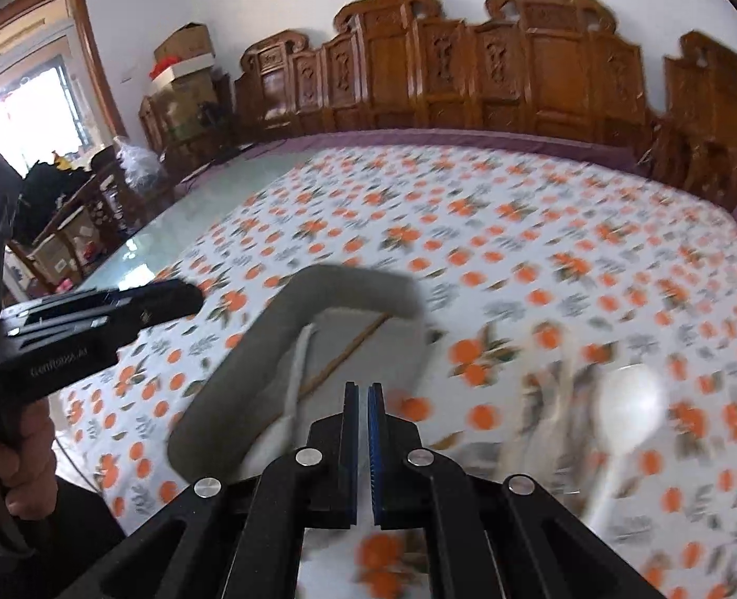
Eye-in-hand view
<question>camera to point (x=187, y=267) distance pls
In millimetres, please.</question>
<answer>About 462 millimetres</answer>
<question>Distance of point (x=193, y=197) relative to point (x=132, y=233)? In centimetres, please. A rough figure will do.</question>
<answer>About 60 centimetres</answer>
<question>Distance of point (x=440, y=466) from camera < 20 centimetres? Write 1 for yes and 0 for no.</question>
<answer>1</answer>
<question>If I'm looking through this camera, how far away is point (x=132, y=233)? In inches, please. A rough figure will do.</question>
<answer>About 42 inches</answer>
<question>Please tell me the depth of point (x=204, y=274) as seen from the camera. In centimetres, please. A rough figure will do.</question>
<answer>About 43 centimetres</answer>
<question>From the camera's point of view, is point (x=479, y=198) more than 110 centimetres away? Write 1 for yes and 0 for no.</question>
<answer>0</answer>
